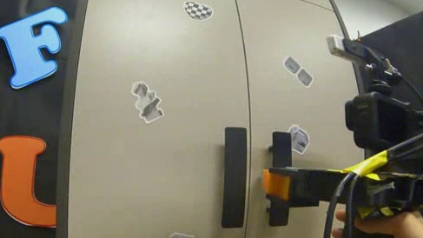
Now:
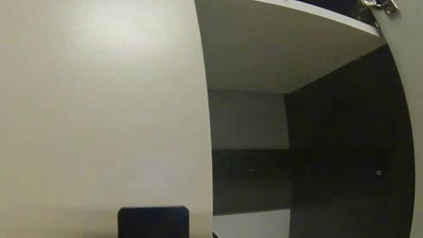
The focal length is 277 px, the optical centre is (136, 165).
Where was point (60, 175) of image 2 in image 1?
[185, 121]
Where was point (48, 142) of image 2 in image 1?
[181, 109]
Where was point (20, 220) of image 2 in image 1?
[168, 137]
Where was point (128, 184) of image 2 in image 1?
[209, 126]
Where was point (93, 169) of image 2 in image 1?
[197, 120]
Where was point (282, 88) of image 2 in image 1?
hidden
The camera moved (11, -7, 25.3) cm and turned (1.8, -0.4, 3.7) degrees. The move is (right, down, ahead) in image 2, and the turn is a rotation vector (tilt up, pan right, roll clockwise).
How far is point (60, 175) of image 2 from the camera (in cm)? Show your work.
In image 1: (185, 121)
Lens distortion: too large to triangulate
Depth ~ 14.2 cm
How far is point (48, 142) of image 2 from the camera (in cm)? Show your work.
In image 1: (181, 109)
Lens distortion: too large to triangulate
Depth ~ 14.3 cm
